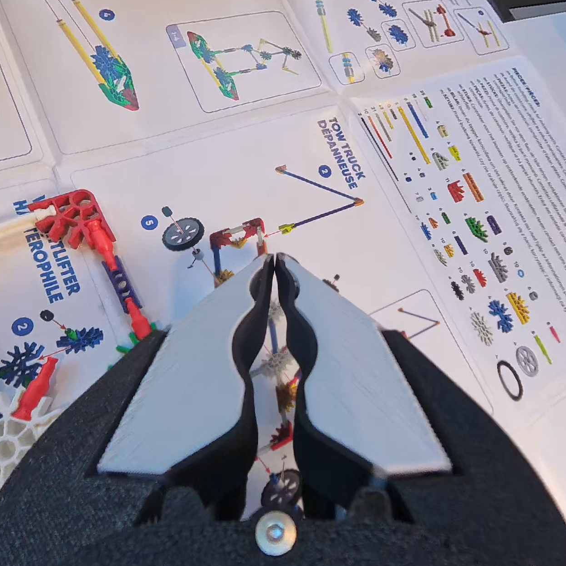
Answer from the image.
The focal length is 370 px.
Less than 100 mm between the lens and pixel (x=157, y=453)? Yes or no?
Yes.
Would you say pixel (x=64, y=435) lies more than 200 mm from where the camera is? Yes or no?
No.
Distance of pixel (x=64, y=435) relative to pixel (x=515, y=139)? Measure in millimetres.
Approximately 266 mm.
